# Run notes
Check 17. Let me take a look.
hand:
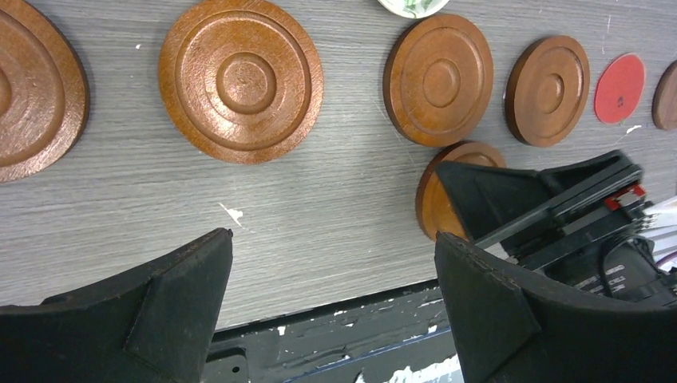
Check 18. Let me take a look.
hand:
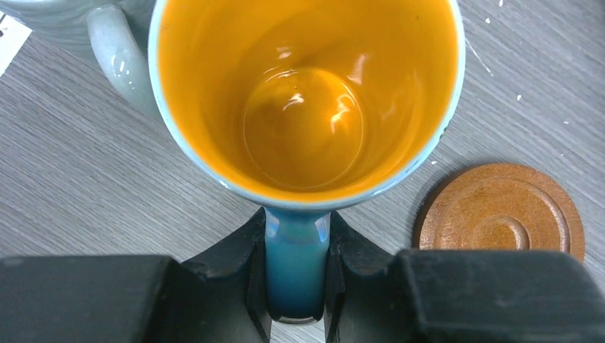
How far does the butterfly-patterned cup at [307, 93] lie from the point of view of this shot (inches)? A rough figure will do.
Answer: 6
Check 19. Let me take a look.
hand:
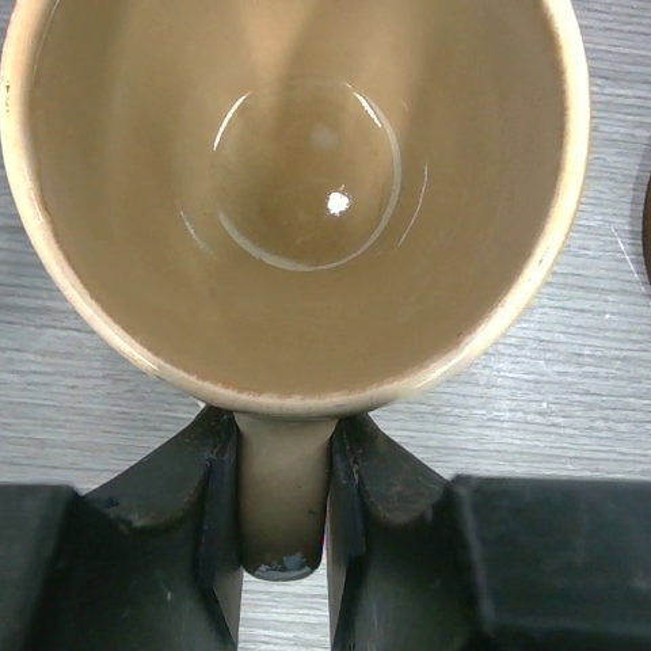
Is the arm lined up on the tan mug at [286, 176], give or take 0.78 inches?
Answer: No
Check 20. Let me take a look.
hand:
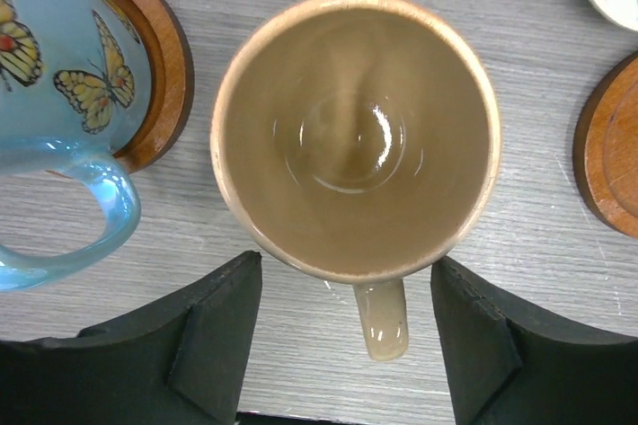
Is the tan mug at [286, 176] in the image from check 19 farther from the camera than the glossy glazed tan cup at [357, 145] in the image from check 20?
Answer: No
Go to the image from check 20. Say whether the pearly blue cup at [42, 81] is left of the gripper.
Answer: Yes
